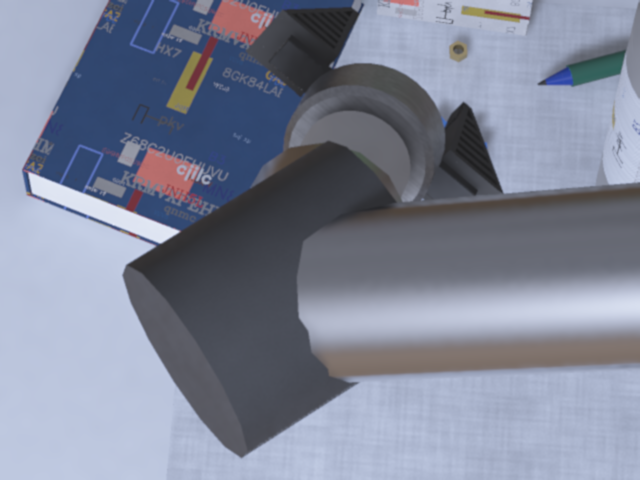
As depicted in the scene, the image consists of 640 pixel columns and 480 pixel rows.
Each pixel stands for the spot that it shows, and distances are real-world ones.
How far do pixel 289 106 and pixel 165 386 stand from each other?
16.3 cm

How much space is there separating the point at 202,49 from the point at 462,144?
1.036 ft

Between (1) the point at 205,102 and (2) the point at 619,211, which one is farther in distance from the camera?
(1) the point at 205,102

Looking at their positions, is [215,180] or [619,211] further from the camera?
[215,180]

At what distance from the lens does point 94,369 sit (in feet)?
4.873

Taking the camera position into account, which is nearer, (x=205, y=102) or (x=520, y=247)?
(x=520, y=247)

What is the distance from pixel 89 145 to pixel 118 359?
0.375 feet

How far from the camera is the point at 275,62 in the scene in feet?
4.000

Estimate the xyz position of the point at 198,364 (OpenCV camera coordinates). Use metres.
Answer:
(-0.045, 0.046, 1.058)

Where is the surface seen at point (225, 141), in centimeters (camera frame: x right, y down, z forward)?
(-5.0, -5.2, 150.3)

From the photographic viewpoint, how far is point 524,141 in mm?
1541

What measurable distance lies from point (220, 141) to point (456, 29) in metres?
0.157

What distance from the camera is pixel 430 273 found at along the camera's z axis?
3.339ft

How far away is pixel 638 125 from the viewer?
1.404 m

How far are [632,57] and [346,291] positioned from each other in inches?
14.90

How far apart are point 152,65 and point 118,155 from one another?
0.056 m

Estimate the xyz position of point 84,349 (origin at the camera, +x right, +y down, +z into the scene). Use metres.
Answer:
(-0.123, 0.057, 1.490)

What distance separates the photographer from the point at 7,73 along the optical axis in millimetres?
1555

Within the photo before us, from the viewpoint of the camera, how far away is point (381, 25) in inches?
61.79

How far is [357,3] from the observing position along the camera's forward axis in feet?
5.119

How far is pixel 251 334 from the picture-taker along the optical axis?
1.044 m
